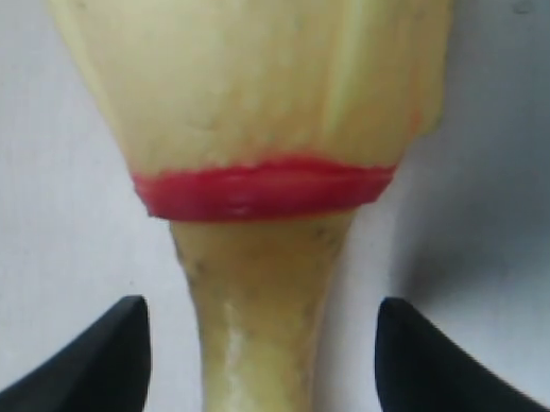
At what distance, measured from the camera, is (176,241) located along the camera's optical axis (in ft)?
0.328

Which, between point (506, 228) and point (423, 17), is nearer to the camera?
point (423, 17)

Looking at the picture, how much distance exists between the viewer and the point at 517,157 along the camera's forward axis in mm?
122

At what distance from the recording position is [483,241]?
0.127m

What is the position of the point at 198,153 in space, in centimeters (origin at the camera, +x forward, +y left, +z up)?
(8.9, 1.3, 0.9)

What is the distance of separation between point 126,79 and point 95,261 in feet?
0.314

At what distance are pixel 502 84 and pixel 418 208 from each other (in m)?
0.034

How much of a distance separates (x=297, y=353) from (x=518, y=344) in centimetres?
5.7

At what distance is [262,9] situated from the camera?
79 millimetres

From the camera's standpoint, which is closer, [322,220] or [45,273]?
[322,220]

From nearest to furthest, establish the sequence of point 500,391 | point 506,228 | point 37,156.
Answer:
1. point 500,391
2. point 506,228
3. point 37,156

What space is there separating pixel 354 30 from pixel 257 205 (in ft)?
0.107

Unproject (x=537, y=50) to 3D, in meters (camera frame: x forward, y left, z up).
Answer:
(0.118, -0.058, 0.034)

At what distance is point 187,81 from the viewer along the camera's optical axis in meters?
0.085

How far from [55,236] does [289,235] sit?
112 mm

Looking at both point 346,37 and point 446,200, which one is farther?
point 446,200

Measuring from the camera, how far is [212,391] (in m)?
0.109

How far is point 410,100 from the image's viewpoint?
0.094 m

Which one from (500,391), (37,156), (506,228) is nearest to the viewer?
(500,391)

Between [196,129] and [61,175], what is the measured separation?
0.334 feet

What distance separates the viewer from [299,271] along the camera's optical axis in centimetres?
9.8

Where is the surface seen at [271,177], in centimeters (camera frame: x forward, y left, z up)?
(8.9, 0.1, 0.5)

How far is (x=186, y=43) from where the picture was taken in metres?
0.083
